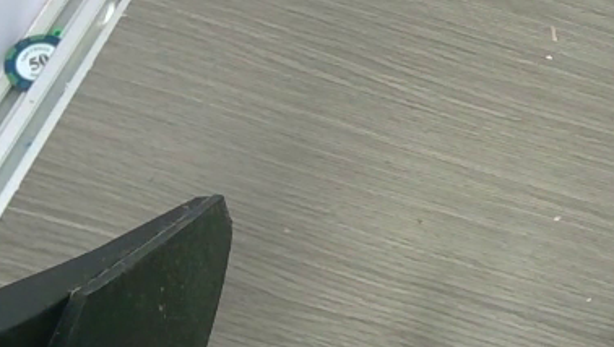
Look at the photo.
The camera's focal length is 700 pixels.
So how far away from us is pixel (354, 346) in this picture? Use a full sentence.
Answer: Pixel (354, 346) is at a depth of 346 mm.
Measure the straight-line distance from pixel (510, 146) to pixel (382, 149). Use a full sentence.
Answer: Pixel (510, 146) and pixel (382, 149) sit about 72 mm from each other.
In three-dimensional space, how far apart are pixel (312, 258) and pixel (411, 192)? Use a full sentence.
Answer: Measured point to point, pixel (312, 258) and pixel (411, 192) are 62 mm apart.
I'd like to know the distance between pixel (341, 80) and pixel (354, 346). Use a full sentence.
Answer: The distance separating pixel (341, 80) and pixel (354, 346) is roughly 147 mm.
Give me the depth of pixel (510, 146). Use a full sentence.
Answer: Pixel (510, 146) has a depth from the camera of 379 mm.
